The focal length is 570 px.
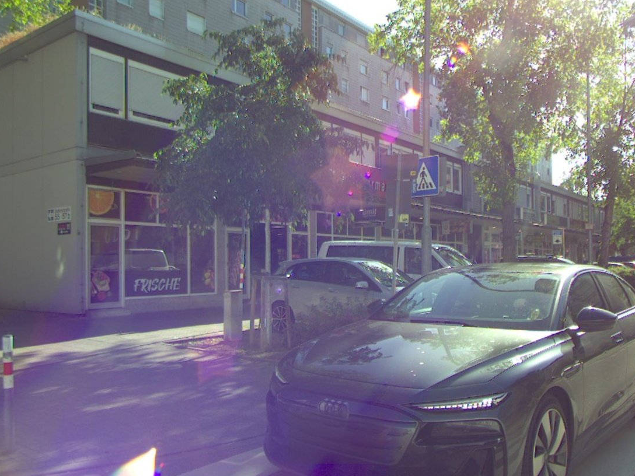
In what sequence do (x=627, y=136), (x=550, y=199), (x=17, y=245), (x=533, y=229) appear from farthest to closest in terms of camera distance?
1. (x=550, y=199)
2. (x=533, y=229)
3. (x=627, y=136)
4. (x=17, y=245)

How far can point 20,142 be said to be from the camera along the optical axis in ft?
50.5

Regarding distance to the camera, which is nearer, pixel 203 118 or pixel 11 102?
pixel 203 118

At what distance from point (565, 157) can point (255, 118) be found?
26086mm

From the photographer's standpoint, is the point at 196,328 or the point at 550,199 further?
the point at 550,199

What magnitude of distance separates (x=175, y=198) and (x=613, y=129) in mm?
27112

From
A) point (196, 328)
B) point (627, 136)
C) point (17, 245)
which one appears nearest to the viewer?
point (196, 328)

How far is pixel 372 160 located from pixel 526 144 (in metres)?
6.19

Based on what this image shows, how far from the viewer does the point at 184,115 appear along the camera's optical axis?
1030cm

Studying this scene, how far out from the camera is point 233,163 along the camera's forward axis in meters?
9.09

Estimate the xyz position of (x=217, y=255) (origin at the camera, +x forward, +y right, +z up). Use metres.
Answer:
(17.51, -3.05, -0.53)

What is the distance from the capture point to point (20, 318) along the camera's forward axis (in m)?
13.1

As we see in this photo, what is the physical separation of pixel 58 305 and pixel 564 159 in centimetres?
2664

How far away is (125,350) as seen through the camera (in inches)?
350

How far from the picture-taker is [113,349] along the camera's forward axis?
353 inches

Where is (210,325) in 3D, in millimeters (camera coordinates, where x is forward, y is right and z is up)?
(12015, -2255, -1762)

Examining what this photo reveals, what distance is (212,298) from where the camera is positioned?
680 inches

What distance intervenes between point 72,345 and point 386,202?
5.66 meters

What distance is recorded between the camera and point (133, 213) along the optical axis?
15113 mm

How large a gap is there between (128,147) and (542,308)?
34.4 feet

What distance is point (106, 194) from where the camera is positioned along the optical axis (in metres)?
14.5

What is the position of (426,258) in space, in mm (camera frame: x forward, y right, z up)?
(14448, 2740, -483)
